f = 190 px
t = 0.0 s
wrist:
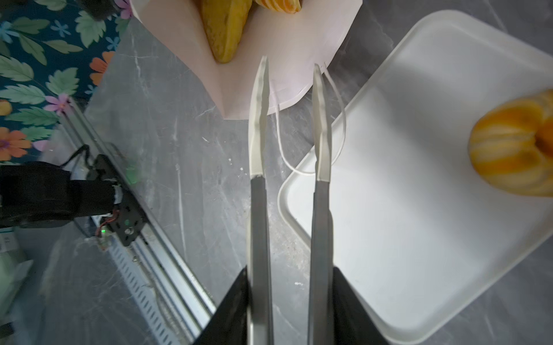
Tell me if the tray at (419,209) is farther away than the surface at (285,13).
No.
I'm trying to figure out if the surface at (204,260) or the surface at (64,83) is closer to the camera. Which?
The surface at (204,260).
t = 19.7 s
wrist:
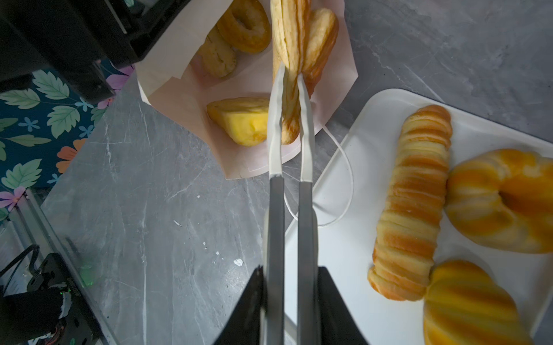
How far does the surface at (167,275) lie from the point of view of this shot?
293 millimetres.
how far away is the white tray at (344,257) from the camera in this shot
226 millimetres.
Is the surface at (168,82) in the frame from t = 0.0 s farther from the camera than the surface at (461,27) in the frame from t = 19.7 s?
Yes.
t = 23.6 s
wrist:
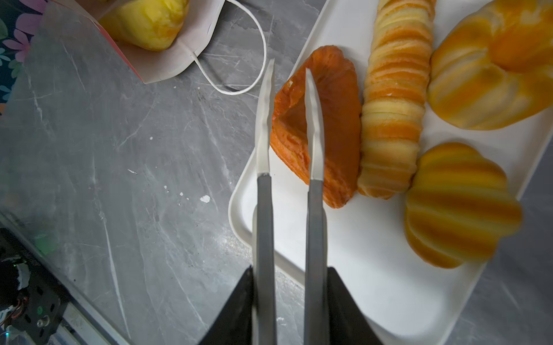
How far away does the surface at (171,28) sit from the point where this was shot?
219 millimetres.
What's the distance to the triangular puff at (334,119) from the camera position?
167 millimetres.
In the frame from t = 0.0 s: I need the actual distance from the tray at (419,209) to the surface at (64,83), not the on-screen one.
798 millimetres.
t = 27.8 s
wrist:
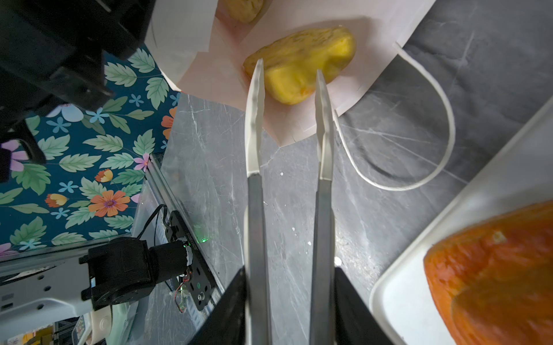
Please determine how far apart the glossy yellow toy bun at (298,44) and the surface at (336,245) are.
196 millimetres.
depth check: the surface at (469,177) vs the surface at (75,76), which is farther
The surface at (469,177).
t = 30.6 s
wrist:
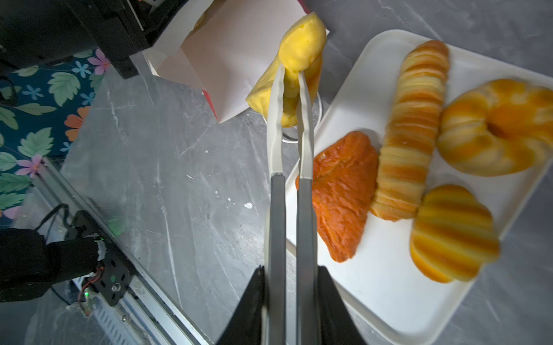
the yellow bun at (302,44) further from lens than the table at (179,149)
No.
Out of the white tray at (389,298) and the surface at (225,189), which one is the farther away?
The surface at (225,189).
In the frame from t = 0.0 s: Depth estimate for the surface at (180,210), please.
346 millimetres.
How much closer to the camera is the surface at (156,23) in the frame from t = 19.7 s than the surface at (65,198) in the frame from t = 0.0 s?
177 millimetres.
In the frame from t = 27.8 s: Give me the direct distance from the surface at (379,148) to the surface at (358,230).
81 millimetres.
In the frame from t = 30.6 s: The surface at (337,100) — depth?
271 millimetres.
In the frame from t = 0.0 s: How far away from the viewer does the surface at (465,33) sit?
220 millimetres.
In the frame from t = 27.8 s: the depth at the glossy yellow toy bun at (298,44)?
175 millimetres.
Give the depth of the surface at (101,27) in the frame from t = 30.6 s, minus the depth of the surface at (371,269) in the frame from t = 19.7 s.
-74 millimetres.
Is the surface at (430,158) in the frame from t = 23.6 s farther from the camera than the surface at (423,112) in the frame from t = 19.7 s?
No.
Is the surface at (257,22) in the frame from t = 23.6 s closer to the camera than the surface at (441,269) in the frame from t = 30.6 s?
No.
